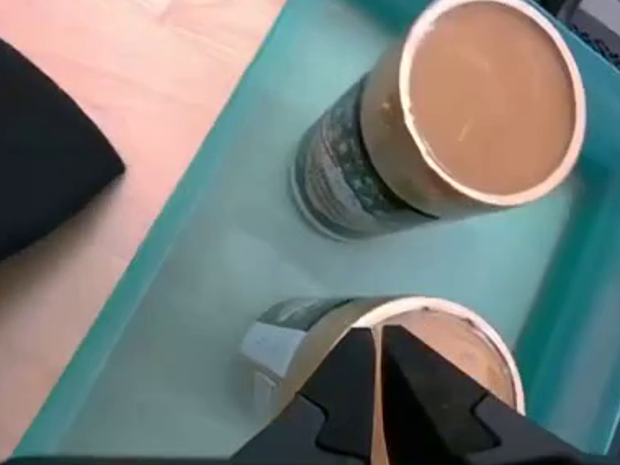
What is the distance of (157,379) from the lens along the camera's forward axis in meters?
0.213

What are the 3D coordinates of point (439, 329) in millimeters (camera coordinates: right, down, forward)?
(31, 23, 126)

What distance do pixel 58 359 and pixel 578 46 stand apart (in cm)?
23.8

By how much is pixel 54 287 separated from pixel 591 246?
0.247 meters

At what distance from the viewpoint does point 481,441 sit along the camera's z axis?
5.9cm

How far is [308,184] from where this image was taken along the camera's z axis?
8.23 inches

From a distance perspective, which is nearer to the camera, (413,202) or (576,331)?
(413,202)

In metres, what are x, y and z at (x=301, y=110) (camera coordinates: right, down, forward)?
(-0.004, -0.055, 0.244)

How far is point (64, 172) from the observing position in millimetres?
182

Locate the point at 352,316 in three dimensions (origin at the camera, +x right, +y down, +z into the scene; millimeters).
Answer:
(10, 20, 125)

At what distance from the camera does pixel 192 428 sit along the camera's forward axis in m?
0.215

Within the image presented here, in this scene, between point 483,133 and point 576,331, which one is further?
point 576,331

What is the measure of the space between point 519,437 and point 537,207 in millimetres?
238

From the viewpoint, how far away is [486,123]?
14.1cm

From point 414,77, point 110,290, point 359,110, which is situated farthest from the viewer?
point 110,290

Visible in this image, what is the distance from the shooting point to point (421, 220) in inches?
6.57

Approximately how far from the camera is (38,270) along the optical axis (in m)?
0.205

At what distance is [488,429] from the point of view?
0.062 metres

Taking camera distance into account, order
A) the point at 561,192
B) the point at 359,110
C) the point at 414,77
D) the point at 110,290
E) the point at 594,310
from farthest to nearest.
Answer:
the point at 561,192 > the point at 594,310 > the point at 110,290 > the point at 359,110 > the point at 414,77

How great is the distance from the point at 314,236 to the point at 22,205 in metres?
0.118

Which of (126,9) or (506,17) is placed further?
(126,9)

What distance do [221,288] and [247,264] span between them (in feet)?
0.050

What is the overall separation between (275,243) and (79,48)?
0.113 meters
